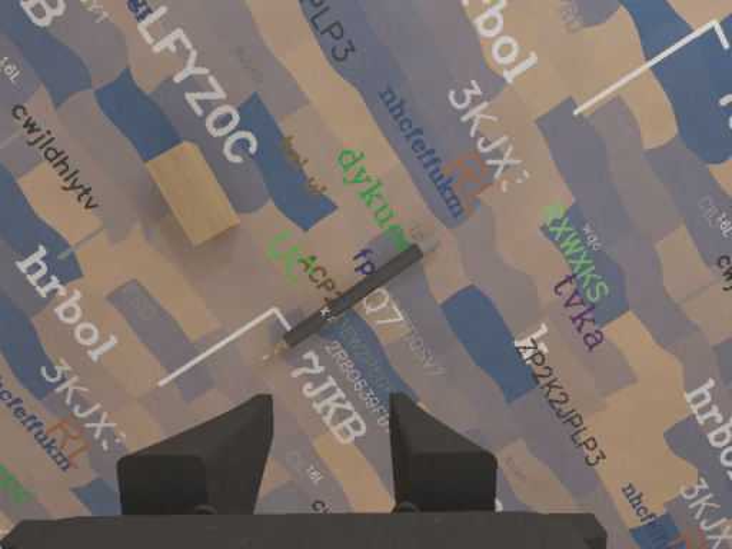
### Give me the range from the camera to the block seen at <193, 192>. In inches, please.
9.3in

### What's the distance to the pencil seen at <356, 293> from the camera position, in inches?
10.0in

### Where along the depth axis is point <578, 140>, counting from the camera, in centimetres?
24.9cm

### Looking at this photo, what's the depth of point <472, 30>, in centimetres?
23.9cm

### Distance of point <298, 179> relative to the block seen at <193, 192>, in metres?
0.056m

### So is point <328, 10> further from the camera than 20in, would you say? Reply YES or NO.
NO

